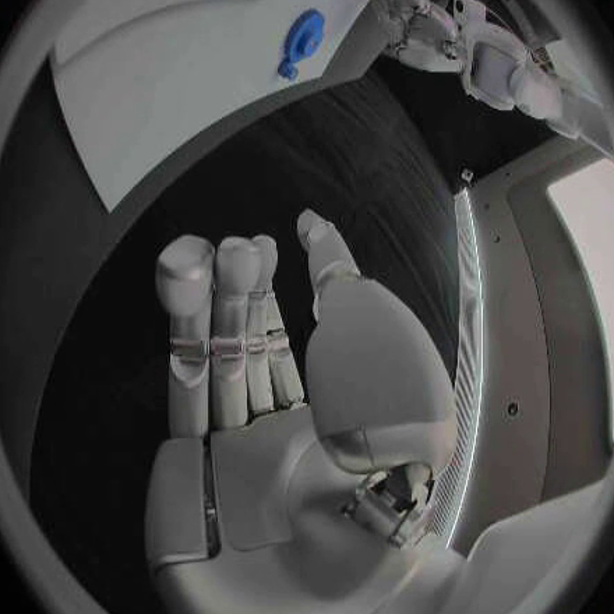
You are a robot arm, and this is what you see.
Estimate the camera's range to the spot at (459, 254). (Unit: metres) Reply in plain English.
Seen from the camera, the spot at (459, 254) lies at a depth of 1.643 metres.
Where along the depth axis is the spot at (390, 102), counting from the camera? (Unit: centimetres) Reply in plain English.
From the lens, the spot at (390, 102) is about 145.2 centimetres away.
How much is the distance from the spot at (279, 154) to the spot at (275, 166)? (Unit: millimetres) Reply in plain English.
The distance of the spot at (279, 154) from the spot at (275, 166) is about 65 millimetres.
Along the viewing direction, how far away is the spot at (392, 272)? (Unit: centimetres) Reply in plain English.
The range from the camera to the spot at (392, 272) is 90.7 centimetres.
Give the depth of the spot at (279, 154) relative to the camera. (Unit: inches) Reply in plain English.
The spot at (279, 154) is at a depth of 26.1 inches.
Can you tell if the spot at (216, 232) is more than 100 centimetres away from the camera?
No.
